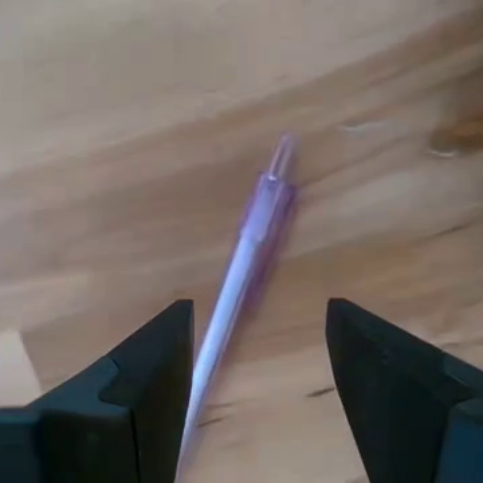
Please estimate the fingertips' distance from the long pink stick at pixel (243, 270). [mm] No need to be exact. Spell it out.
Thirty-six millimetres

